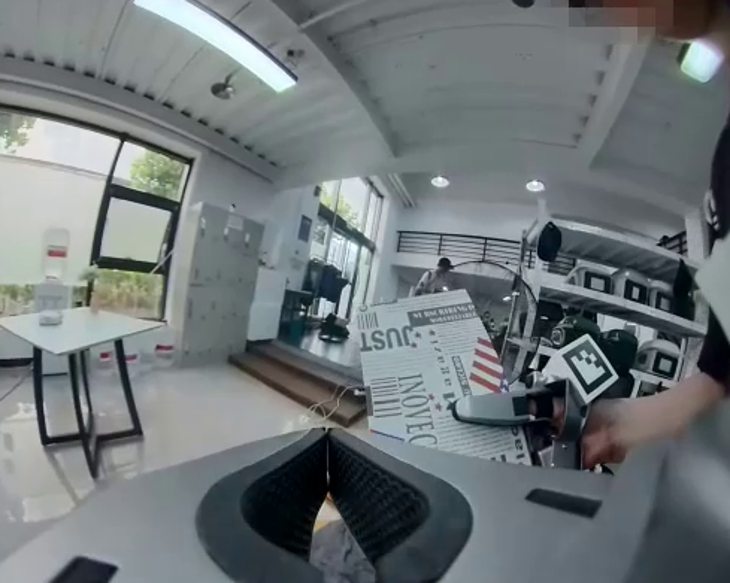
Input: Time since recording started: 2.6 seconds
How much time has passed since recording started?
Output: 2.6 seconds have passed since recording started.
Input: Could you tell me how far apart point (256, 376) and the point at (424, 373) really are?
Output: 248 centimeters
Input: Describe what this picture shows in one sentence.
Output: A wide-angle view from a gripper shows a bright indoor workspace with a white-topped table, lockers, shelves, and a hand beside a second gripper at a board printed with newspaper-style text.
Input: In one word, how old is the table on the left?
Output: Unknown
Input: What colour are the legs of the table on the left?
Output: The table's legs are black.
